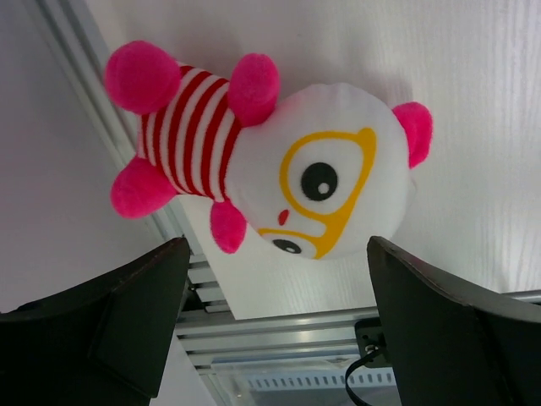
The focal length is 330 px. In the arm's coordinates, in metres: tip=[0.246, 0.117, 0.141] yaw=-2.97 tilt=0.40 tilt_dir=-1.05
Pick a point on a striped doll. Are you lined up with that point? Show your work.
Striped doll: pixel (310, 168)
Where the gripper would land: (288, 201)
Offset right in the picture ≈ 0.012 m
Offset up in the picture ≈ 0.020 m
Picture right, in the arm's axes = (cos(yaw), sin(yaw)) = (cos(-2.97), sin(-2.97)) = (-0.985, -0.171)
Picture up, in the arm's axes = (-sin(yaw), cos(yaw)) = (0.171, -0.985)
Move = offset right × picture right + offset up × picture up = 0.012 × (-0.985, -0.171) + 0.020 × (0.171, -0.985) = (-0.008, -0.022) m
Target = tip + move = (0.246, 0.117) + (-0.008, -0.022) = (0.238, 0.095) m
Length of the move = √((-0.008)² + (-0.022)²) = 0.023 m
Lined up (within 0.02 m)? 0.023 ≥ 0.02, so no
